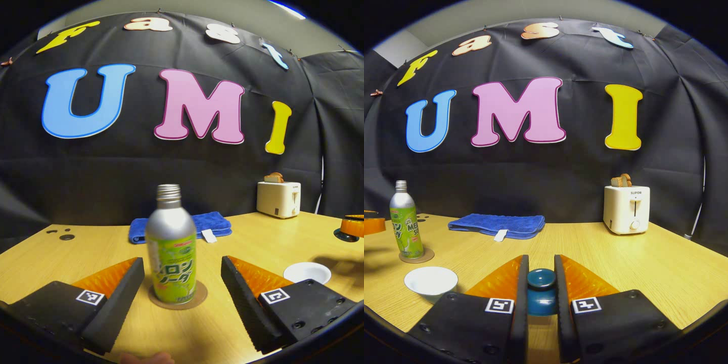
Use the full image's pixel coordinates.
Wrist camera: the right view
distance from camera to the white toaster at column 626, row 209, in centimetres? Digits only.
45
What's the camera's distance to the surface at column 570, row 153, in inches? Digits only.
24
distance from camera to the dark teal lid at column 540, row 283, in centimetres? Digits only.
10
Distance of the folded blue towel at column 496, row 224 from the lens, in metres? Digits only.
0.58
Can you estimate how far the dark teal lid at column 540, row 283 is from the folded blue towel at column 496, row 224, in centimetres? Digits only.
53
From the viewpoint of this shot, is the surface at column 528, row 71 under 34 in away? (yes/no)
Yes.
